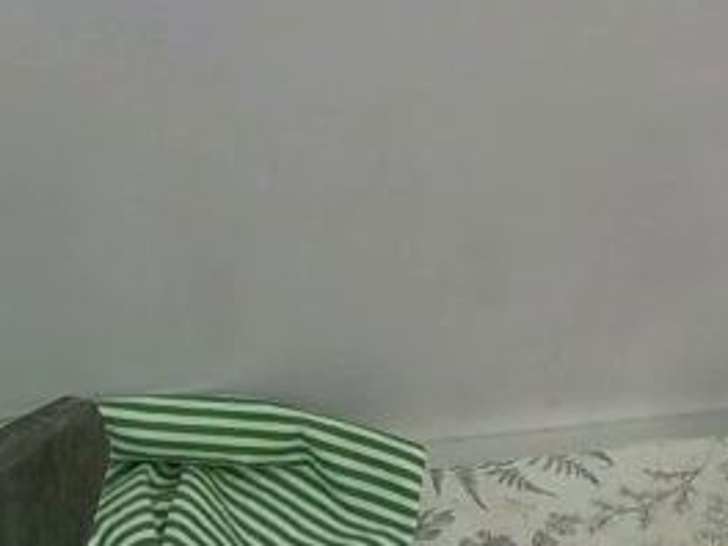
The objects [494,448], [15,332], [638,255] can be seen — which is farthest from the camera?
[494,448]

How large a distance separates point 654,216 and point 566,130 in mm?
85

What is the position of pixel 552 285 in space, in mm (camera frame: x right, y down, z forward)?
(109, 7, 609)

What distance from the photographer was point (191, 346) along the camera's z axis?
23.23 inches

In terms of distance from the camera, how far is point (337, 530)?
575mm

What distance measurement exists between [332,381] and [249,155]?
15.9cm

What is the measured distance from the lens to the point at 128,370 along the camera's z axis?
59.1cm

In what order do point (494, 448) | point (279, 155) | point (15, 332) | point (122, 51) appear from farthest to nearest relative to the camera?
point (494, 448)
point (15, 332)
point (279, 155)
point (122, 51)

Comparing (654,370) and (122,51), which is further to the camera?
(654,370)

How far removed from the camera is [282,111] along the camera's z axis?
51.4 cm

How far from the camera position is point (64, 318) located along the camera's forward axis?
1.849 ft

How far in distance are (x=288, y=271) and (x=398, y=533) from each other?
0.152m

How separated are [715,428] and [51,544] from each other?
59.8cm

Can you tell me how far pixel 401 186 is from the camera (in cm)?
55.1

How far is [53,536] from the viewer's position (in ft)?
0.443

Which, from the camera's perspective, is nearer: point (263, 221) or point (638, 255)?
point (263, 221)

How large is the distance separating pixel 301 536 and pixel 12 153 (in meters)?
0.243

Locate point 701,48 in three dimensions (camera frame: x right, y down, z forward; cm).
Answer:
(17.1, -11.3, 53.2)

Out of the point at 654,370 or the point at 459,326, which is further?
the point at 654,370

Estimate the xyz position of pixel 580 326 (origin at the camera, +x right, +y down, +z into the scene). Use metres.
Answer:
(0.130, 0.032, 0.633)

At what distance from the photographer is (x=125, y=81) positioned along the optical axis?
0.492 meters

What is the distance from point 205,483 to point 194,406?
0.142ft

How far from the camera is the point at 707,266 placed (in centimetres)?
62.2
